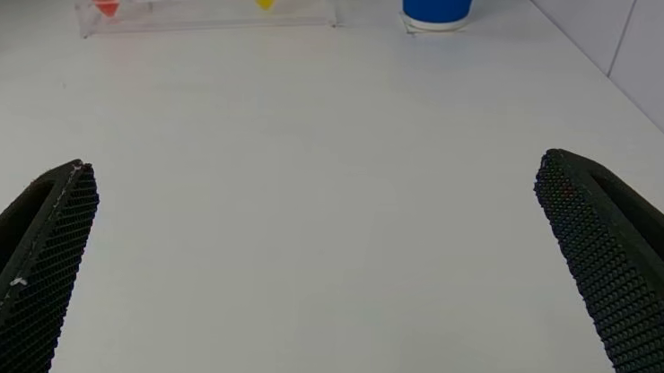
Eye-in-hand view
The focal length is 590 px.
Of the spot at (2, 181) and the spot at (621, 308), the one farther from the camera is the spot at (2, 181).
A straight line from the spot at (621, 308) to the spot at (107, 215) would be 0.28 metres long.
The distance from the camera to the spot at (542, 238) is 0.32 metres.
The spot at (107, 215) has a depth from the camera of 0.32 metres.
